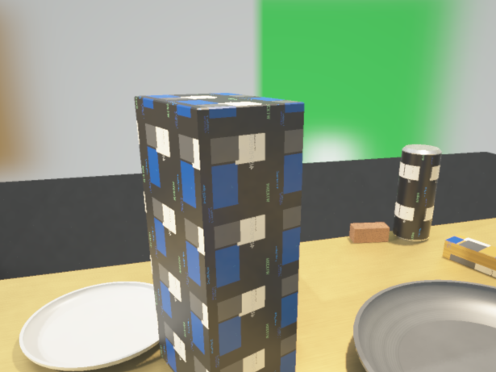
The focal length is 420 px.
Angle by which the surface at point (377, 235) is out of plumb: 0 deg
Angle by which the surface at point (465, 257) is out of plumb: 0 deg
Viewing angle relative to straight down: 74 deg
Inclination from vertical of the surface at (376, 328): 64 deg
